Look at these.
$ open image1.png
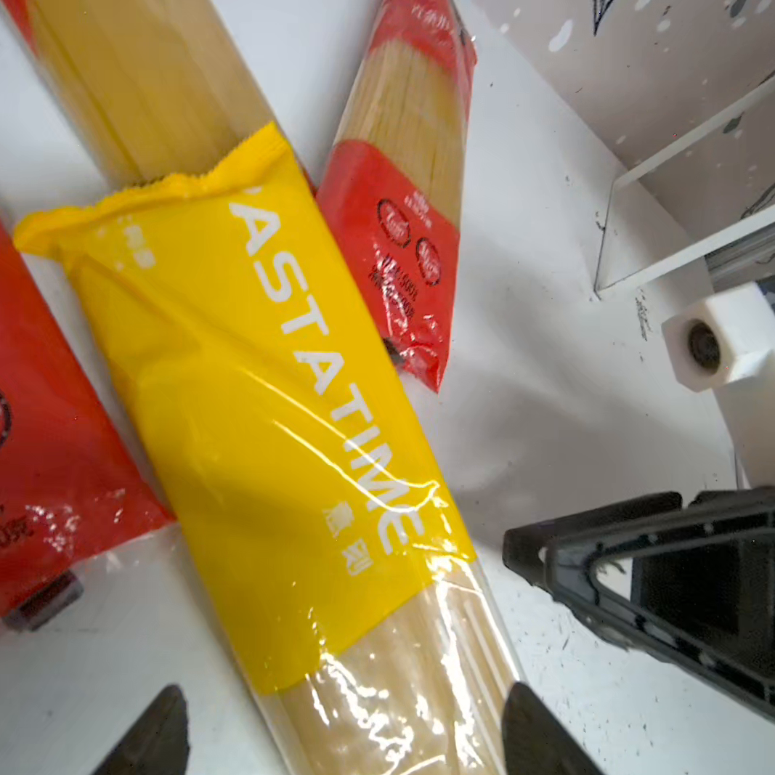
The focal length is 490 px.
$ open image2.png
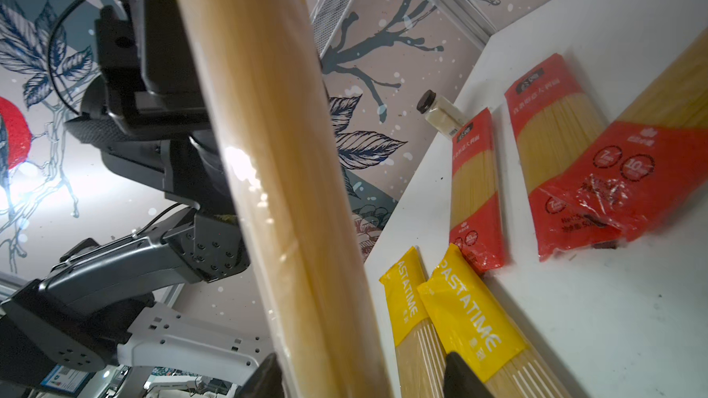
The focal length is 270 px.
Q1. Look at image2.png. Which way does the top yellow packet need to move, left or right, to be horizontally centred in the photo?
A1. Left.

